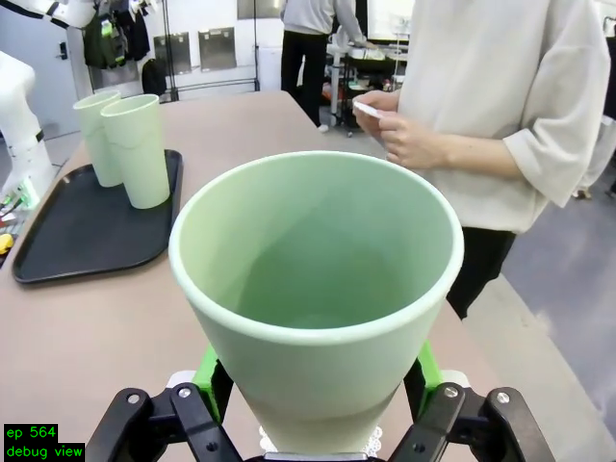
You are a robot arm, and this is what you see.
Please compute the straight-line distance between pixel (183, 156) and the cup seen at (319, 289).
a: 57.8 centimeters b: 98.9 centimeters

a: 57.8 centimeters

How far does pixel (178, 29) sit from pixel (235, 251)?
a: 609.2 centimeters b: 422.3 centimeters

b: 422.3 centimeters

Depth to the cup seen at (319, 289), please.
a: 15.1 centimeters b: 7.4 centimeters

a: 15.1 centimeters

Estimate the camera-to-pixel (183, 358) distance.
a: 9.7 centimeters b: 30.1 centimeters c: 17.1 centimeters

b: 30.1 centimeters

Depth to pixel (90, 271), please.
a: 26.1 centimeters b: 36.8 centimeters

b: 36.8 centimeters

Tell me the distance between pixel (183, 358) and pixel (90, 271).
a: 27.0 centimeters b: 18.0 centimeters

b: 18.0 centimeters

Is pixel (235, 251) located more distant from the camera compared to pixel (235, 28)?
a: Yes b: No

b: No

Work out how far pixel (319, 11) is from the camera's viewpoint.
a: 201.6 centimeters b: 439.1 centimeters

a: 201.6 centimeters

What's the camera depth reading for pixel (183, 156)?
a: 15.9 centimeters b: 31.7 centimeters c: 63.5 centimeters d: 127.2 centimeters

c: 63.5 centimeters

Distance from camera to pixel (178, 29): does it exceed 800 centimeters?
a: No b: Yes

a: No

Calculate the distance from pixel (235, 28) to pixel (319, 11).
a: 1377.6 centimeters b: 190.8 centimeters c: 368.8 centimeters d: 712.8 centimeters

b: 190.8 centimeters

